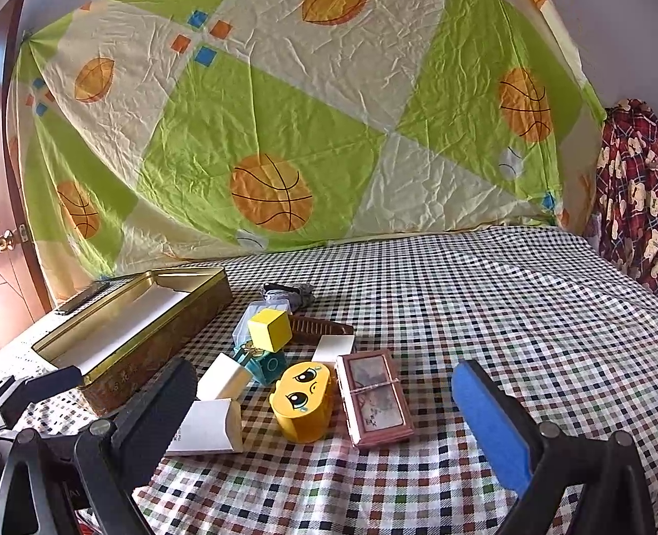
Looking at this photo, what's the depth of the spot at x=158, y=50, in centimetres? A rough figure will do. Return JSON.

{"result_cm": 46}

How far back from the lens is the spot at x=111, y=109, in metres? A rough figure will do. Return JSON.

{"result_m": 0.50}

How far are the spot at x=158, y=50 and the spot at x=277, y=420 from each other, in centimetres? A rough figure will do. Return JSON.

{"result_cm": 70}

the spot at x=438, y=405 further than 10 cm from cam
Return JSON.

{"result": true}

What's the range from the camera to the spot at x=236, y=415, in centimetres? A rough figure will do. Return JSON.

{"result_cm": 20}

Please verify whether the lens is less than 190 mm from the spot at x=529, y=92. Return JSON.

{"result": false}

